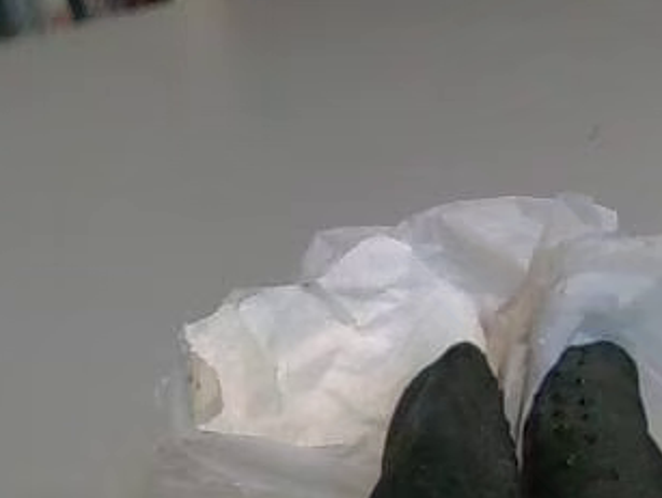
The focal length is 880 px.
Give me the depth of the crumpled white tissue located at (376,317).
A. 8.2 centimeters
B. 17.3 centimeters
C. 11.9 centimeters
C

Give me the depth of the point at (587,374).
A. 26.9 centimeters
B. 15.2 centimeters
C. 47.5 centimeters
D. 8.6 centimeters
D

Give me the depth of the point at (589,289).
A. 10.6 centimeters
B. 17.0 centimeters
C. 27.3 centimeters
A

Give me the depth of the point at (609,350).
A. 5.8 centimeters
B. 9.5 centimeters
B

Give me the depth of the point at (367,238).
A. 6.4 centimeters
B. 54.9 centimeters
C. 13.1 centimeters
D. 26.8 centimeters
C

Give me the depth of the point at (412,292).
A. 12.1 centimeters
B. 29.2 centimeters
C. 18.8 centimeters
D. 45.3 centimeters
A

